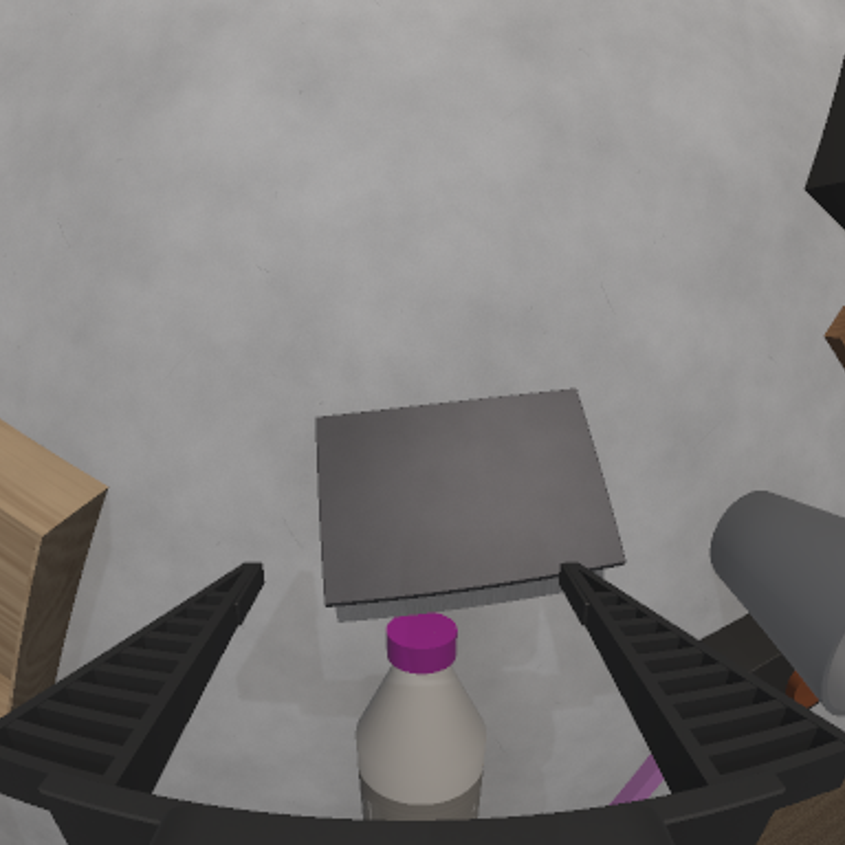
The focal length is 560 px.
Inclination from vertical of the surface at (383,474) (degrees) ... 47 deg
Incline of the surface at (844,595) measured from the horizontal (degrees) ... 85 deg
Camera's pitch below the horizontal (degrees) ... 77 deg
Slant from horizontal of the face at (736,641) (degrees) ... 90 deg
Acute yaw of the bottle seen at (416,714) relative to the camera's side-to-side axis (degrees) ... 90 deg
